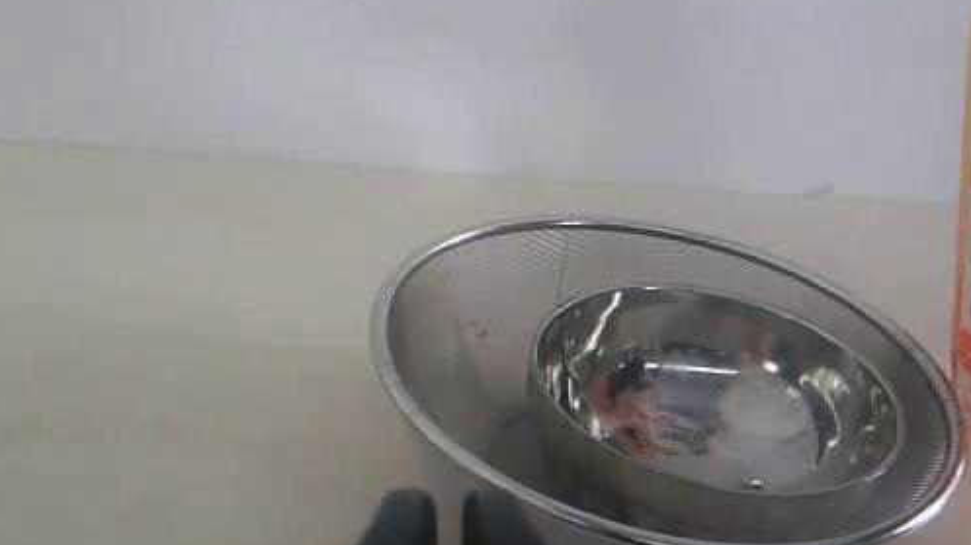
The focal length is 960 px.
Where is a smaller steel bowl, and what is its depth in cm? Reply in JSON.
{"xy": [704, 411], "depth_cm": 31.7}
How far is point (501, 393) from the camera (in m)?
0.339
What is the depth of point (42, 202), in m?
0.580
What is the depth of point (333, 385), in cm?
45.2
